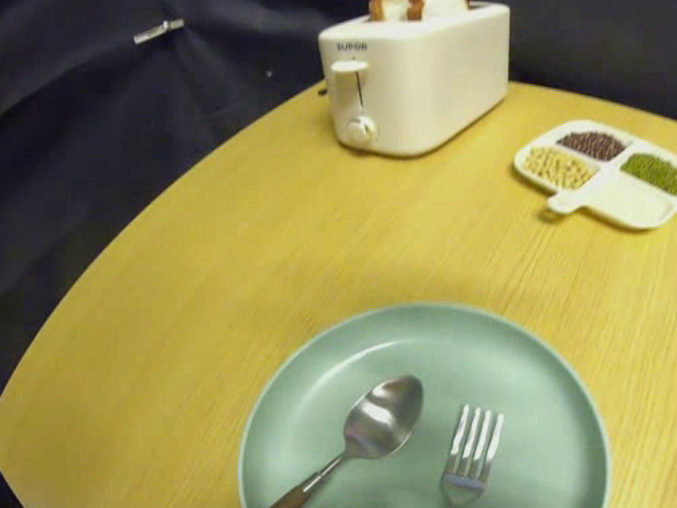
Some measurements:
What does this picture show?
A green plate holding a spoon and a fork sits near a white toaster with bread in it and a white divided dish of beans or grains.

For this image, determine the depth of the spot at pixel [122, 217]. (in mm) Reply in plain English.
Somewhere near 889 millimeters.

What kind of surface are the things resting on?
A yellowish wood-grain tabletop

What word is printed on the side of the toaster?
SUPOR

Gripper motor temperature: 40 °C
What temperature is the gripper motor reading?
40 °C

is the camera less than 500 millimeters away from the spoon at pixel [326, 468]
Yes or no?
yes

